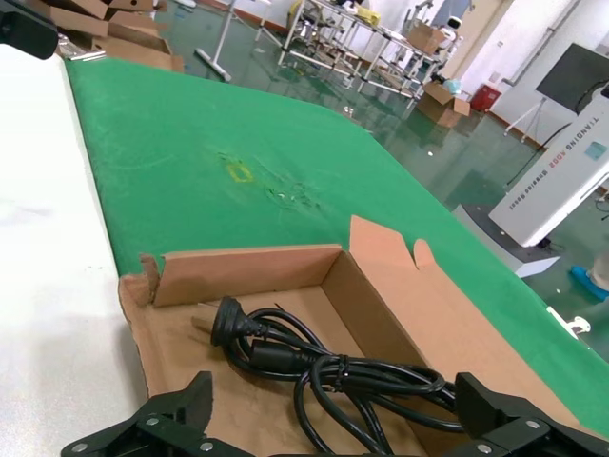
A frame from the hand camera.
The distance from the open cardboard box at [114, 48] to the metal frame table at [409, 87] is 4.600 metres.
